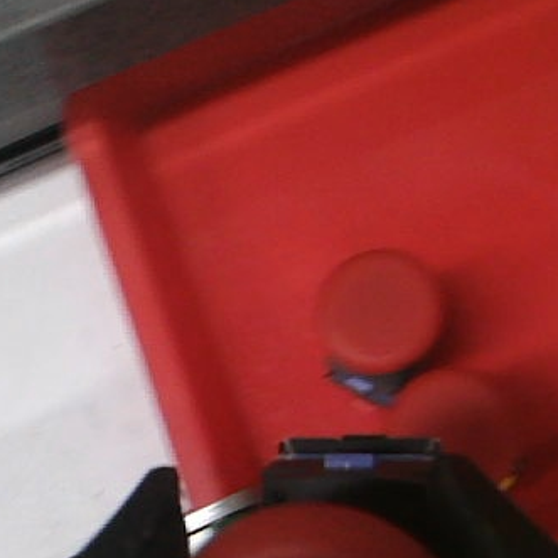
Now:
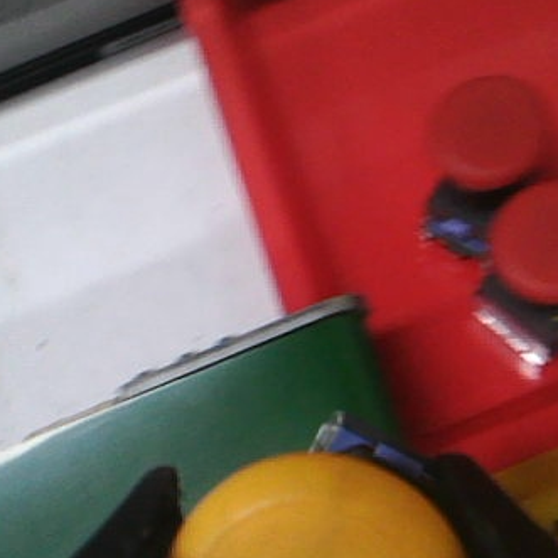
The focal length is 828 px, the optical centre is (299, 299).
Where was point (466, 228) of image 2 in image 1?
[370, 387]
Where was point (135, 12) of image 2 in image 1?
[23, 134]
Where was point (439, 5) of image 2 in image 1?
[342, 123]
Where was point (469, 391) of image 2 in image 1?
hidden
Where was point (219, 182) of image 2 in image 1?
[119, 319]
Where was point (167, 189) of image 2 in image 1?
[63, 328]
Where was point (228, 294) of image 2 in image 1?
[130, 444]
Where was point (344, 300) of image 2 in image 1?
[234, 500]
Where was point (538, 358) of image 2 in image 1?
hidden
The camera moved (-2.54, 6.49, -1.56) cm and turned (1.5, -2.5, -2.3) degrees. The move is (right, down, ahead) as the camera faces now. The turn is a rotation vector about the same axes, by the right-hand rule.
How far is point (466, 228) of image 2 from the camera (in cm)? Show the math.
In image 1: (370, 387)
Lens distortion: small
Without the rotation = (370, 387) rotated by (-1.5, 2.5, 2.3) degrees = (403, 413)
Shift in y = 413 − 228 = 185 px
Pixels from centre = 413 − 299 = 114 px
Depth = (focal length × move down − pixels from centre × move ahead) ÷ shift = (828 × 6.49 − 114 × (-1.56)) ÷ 185 = (5373.72 − (-177.84)) ÷ 185 = 5551.56 ÷ 185 = 30.0 cm
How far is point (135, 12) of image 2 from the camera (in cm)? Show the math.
In image 1: (23, 134)
Lens distortion: small
Without the rotation = (23, 134) rotated by (-1.5, 2.5, 2.3) degrees = (70, 148)
Shift in y = 148 − 12 = 136 px
Pixels from centre = 148 − 299 = -151 px
Depth = (focal length × move down − pixels from centre × move ahead) ÷ shift = (828 × 6.49 − (-151) × (-1.56)) ÷ 136 = (5373.72 − 235.56) ÷ 136 = 5138.16 ÷ 136 = 37.8 cm
